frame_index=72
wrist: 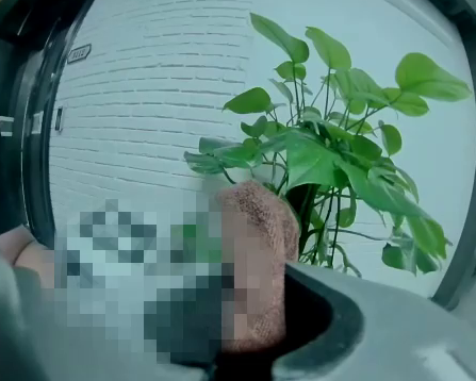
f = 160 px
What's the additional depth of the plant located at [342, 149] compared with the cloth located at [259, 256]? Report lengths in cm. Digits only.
11.9

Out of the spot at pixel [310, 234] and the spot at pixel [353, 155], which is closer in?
spot at pixel [353, 155]

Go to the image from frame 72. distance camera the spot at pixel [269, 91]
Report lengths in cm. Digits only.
61.8

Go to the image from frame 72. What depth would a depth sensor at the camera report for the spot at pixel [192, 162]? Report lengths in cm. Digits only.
40.4

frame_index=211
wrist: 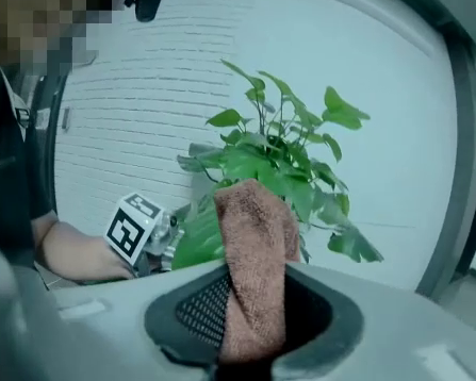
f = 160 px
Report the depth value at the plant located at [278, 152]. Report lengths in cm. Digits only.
36.8

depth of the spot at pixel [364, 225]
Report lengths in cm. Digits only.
88.0

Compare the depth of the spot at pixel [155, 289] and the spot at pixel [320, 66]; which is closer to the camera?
spot at pixel [155, 289]

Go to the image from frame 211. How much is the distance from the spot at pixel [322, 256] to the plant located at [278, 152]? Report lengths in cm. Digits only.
90.5

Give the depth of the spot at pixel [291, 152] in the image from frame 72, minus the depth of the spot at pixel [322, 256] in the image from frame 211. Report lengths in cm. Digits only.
-77.6

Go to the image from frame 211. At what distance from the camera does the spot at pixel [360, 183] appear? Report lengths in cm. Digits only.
82.5

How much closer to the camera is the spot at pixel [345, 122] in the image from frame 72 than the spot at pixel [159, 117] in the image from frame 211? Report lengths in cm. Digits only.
45.1

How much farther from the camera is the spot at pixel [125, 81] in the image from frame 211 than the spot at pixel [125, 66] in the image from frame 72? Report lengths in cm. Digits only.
12.9

